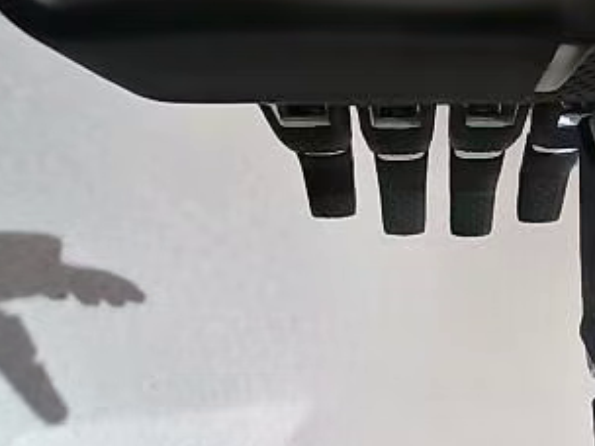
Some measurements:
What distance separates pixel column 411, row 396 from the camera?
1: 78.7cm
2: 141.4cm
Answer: 1
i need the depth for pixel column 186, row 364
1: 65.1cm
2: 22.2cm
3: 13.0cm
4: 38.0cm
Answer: 1
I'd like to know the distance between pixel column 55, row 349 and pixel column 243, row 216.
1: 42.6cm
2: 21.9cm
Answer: 2
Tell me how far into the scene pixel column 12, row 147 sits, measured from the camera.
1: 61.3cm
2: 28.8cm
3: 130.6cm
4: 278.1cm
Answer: 1
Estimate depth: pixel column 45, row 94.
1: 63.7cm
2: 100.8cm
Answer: 1
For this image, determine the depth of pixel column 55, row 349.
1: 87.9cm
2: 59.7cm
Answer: 2
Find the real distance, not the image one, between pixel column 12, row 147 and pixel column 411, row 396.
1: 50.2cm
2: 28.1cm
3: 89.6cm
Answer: 1
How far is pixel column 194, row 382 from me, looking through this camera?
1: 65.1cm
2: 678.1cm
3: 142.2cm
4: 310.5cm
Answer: 1
